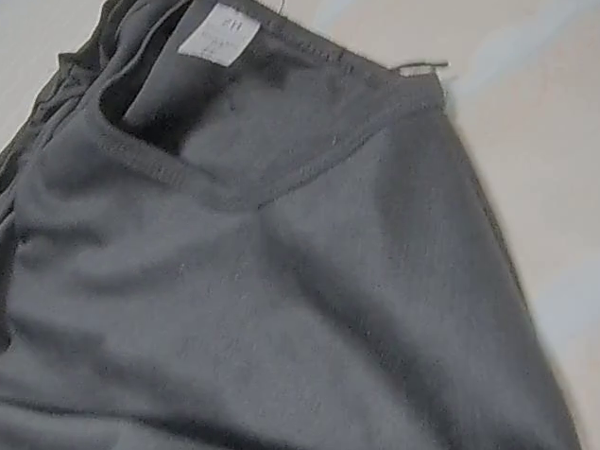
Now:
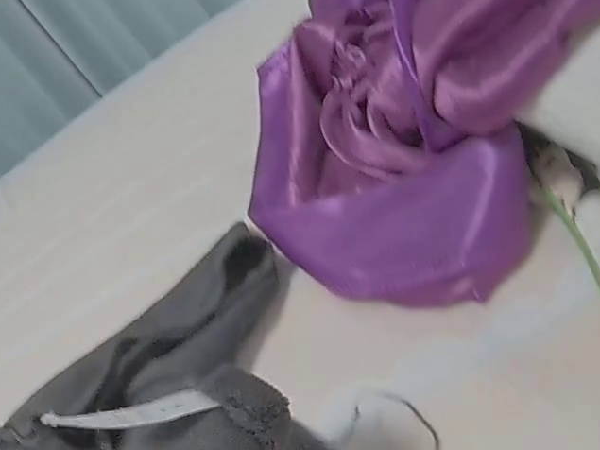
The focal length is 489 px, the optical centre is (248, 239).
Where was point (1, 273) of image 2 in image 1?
out of view
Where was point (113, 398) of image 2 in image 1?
[110, 31]
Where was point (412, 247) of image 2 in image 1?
out of view
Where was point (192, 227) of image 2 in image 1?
out of view
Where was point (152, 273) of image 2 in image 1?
hidden
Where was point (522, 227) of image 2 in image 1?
out of view
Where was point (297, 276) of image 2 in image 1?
out of view
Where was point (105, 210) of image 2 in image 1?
out of view
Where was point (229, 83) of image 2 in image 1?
out of view
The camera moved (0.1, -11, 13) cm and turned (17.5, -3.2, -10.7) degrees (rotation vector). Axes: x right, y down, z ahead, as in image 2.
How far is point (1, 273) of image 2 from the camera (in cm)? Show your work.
In image 1: out of view, so can't triangulate
Depth by eye ≈ 52.1 cm
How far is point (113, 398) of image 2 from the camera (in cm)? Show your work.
In image 1: (110, 31)
Lens distortion: too large to triangulate
Depth by eye ≈ 18.2 cm
